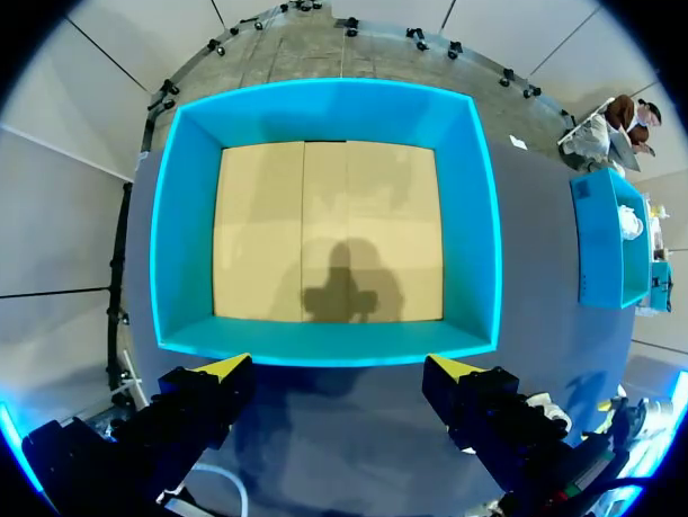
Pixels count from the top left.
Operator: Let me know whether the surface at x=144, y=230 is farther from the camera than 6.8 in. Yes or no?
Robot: Yes
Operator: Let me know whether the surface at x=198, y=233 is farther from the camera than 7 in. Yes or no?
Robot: Yes
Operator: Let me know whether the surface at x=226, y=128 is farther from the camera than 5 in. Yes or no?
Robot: Yes
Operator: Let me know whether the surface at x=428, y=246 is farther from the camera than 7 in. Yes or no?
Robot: Yes
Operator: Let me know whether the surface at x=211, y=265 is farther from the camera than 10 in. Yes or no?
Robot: Yes
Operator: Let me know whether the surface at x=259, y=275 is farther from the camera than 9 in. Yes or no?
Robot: Yes
